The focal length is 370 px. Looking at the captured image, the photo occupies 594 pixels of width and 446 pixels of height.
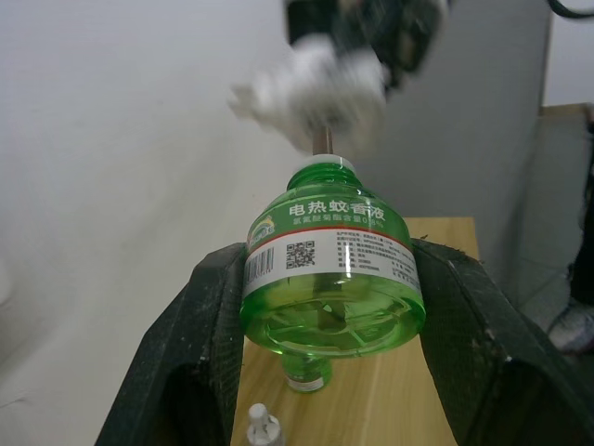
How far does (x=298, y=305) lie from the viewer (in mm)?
74

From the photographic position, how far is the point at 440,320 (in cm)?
7.6

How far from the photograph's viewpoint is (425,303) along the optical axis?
0.275 ft

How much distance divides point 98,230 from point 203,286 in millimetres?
293

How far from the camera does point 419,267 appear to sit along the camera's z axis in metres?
0.087

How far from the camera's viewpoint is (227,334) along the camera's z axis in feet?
0.231

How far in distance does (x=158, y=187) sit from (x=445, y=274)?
1.205 ft

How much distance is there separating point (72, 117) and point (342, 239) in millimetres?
314

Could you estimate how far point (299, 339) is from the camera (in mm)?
87

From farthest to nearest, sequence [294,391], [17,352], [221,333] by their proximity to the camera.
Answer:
1. [294,391]
2. [17,352]
3. [221,333]

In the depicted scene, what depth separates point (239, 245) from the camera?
92mm

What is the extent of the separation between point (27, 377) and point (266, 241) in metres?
0.278

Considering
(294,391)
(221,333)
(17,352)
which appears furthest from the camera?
(294,391)

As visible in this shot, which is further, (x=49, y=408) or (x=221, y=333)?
(x=49, y=408)

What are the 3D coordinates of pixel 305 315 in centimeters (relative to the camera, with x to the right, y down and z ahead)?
(0.2, 2.0, 7.9)

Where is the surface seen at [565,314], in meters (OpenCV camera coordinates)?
(0.638, 0.220, 0.858)

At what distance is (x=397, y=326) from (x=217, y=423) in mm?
43

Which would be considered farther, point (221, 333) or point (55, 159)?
point (55, 159)

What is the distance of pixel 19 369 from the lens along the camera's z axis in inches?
10.05

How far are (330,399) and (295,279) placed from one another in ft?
0.996

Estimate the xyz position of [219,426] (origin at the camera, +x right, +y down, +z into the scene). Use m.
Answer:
(-0.013, 0.036, 0.064)

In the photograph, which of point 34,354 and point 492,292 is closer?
point 492,292

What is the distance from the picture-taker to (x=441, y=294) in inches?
2.98
